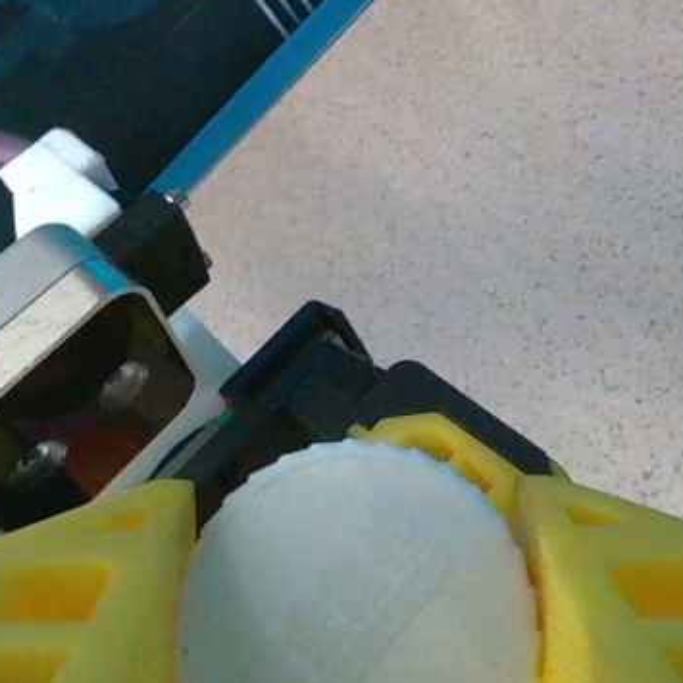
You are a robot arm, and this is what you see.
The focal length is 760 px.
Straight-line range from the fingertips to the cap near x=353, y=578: 1.7 cm.
